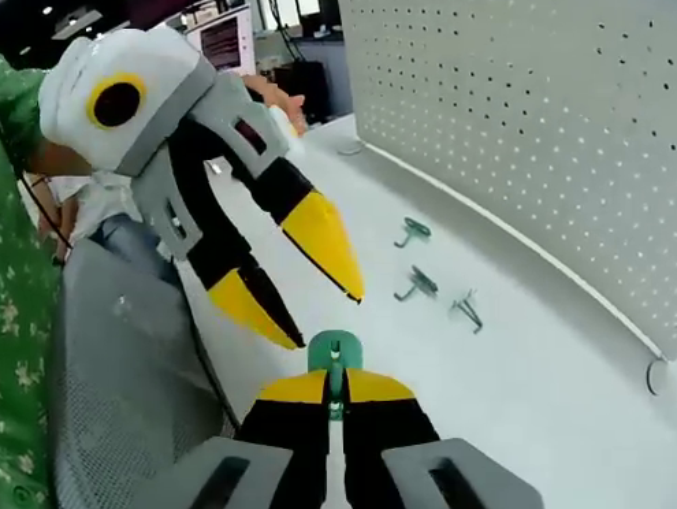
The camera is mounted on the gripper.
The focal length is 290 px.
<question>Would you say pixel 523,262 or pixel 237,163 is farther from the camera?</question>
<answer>Pixel 523,262.</answer>
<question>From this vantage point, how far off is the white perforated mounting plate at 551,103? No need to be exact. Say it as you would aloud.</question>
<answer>Two hundred thirteen millimetres.</answer>
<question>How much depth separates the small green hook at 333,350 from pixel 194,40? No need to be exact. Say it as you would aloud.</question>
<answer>Five hundred twenty-six millimetres.</answer>
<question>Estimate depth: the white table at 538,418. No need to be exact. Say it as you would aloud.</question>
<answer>Two hundred nine millimetres.</answer>
